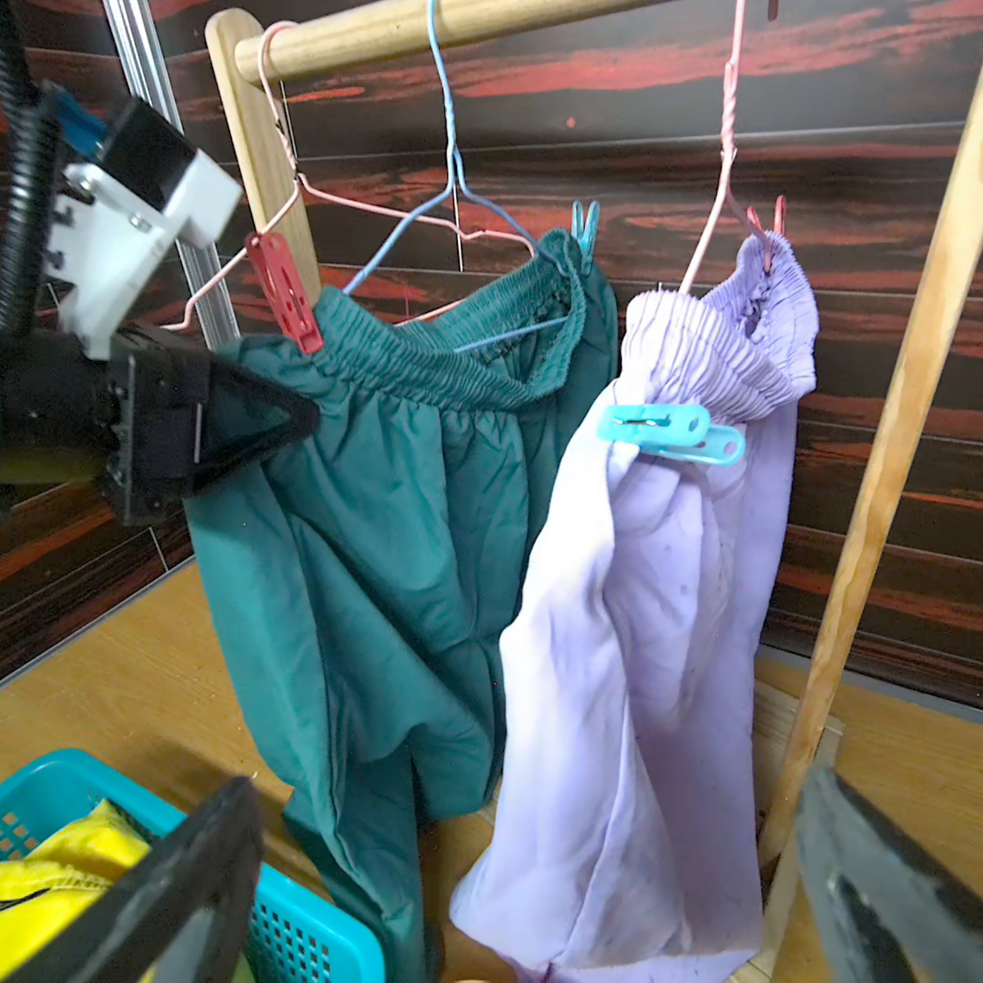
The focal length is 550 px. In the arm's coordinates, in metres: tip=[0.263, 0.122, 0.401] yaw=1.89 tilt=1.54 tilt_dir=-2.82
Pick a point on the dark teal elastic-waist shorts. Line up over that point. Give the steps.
Dark teal elastic-waist shorts: at (382, 528)
Where the gripper would land: below the picture
Error right in the picture ≈ -0.084 m
Error up in the picture ≈ 0.220 m
Picture right, in the arm's axes = (cos(yaw), sin(yaw)) = (cos(1.89), sin(1.89)) = (-0.314, 0.949)
Picture up, in the arm's axes = (-sin(yaw), cos(yaw)) = (-0.949, -0.314)
Move = error right × picture right + error up × picture up = -0.084 × (-0.314, 0.949) + 0.220 × (-0.949, -0.314) = (-0.182, -0.149) m
New position = tip + move = (0.263, 0.122) + (-0.182, -0.149) = (0.081, -0.027) m
Distance to move = √((-0.182)² + (-0.149)²) = 0.235 m
Lined up before the move (within 0.02 m)? 0.235 ≥ 0.02, so no
